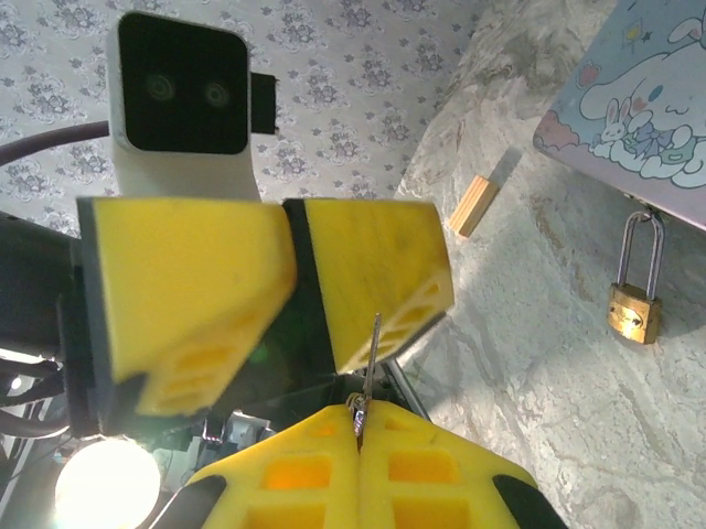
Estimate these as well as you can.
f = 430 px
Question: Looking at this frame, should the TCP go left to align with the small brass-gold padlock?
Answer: nope

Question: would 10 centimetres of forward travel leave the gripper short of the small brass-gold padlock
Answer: yep

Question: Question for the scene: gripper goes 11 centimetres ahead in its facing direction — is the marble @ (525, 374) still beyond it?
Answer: yep

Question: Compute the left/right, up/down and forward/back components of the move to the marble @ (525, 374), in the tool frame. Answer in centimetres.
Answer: right 12.5 centimetres, down 13.5 centimetres, forward 18.1 centimetres

